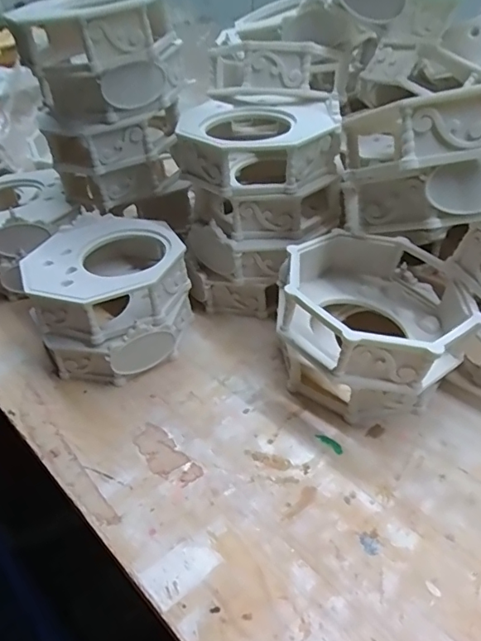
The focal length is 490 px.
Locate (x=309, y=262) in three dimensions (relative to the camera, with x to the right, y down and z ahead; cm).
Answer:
(4.7, -4.0, 33.7)

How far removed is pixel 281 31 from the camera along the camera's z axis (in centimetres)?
37.9

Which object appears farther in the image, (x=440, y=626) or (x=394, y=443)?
(x=394, y=443)

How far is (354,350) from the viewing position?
10.57 inches

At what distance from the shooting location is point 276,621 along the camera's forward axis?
235 millimetres

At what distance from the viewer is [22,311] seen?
0.44 meters

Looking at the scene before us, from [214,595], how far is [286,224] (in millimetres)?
246

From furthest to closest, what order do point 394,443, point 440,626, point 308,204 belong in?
point 308,204 > point 394,443 > point 440,626

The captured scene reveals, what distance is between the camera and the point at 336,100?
1.173ft

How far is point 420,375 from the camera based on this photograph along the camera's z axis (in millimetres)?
276

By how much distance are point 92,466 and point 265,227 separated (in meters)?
0.21

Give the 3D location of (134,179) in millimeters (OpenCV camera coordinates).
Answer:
(-90, -120, 412)

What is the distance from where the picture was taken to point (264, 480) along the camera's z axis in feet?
0.96

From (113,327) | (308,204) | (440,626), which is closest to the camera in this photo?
(440,626)

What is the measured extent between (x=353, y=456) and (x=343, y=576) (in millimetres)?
73

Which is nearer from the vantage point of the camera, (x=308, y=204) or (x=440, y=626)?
(x=440, y=626)

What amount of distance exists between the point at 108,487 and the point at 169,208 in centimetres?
25.7

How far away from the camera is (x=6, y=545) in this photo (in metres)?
1.07

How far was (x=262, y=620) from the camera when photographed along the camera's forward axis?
236 millimetres

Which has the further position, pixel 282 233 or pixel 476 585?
pixel 282 233

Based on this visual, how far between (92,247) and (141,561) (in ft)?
0.76

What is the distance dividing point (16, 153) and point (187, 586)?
60.2cm

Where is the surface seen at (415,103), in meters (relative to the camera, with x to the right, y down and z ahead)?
(0.093, -0.115, 0.264)
